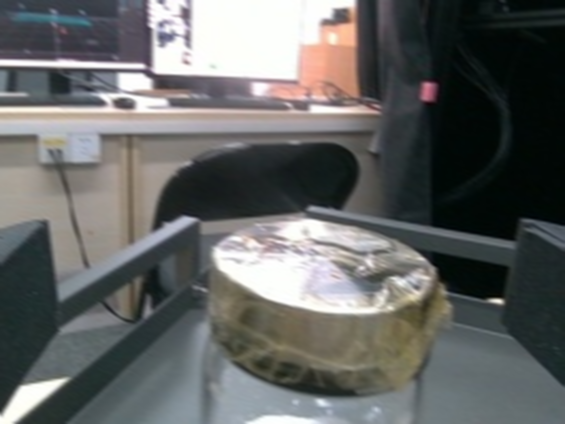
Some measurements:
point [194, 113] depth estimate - 1.5 metres
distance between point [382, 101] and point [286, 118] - 0.3 metres
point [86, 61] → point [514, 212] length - 1.5 metres
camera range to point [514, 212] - 1.5 metres
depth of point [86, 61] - 1.6 metres
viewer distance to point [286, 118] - 1.6 metres
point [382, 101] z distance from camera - 1.5 metres
